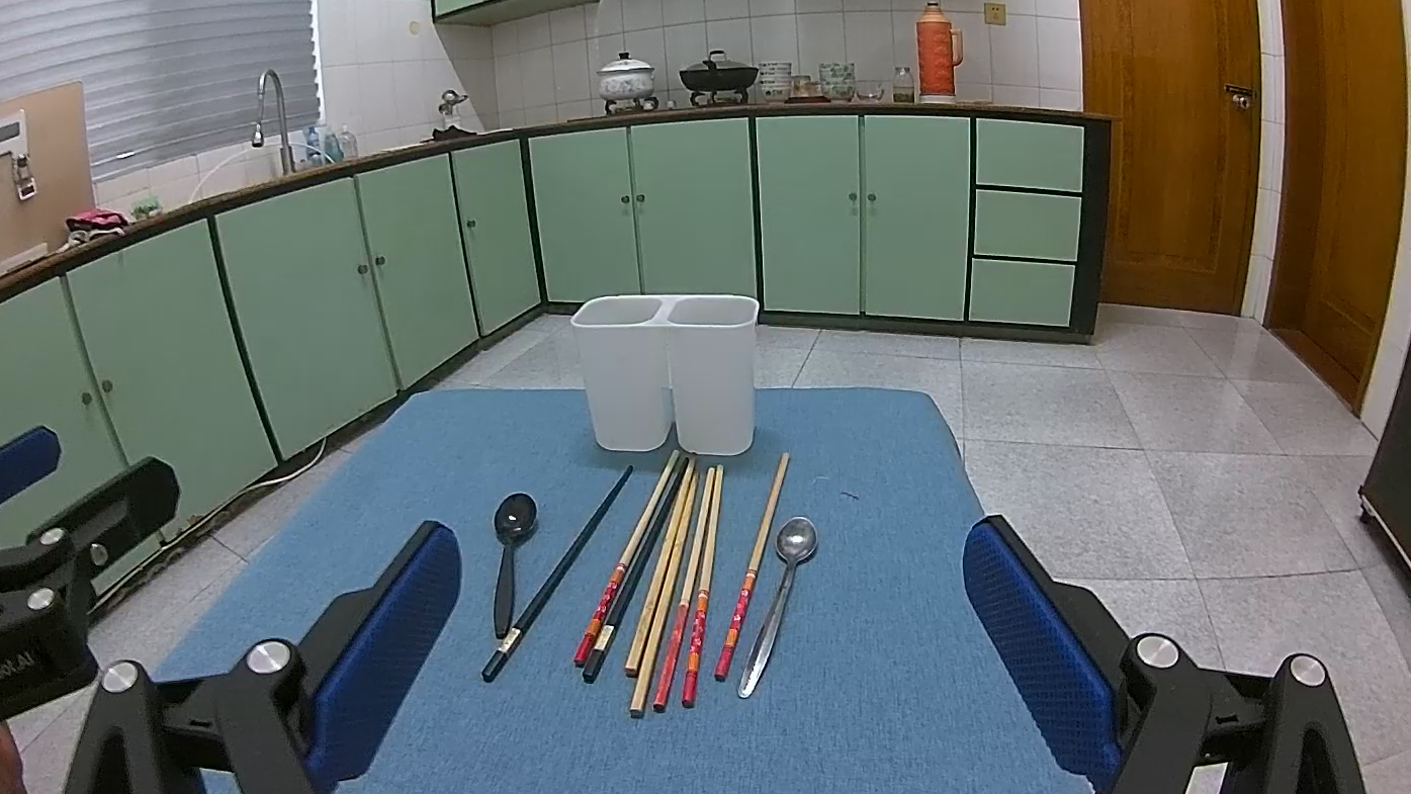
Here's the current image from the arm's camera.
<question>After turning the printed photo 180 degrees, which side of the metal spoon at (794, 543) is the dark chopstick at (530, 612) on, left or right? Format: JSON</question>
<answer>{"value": "right"}</answer>
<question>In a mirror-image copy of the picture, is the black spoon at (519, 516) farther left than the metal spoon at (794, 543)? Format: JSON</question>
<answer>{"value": "no"}</answer>
